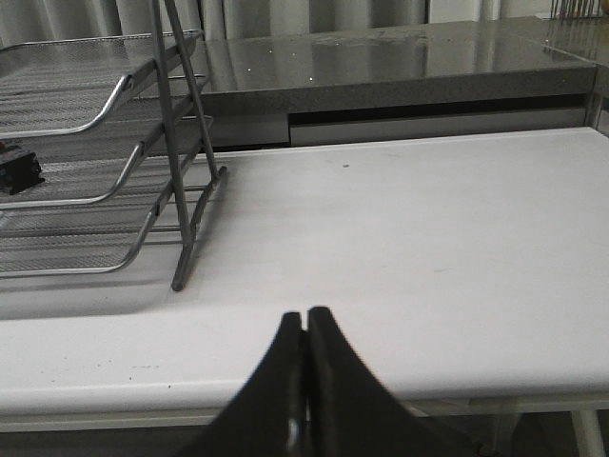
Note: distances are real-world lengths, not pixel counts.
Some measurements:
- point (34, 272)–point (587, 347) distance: 0.442 m
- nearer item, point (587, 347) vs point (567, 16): Point (587, 347)
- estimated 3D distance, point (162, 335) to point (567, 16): 1.215 m
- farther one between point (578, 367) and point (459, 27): Point (459, 27)
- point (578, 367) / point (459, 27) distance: 0.992 m
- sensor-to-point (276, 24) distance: 1.300 m
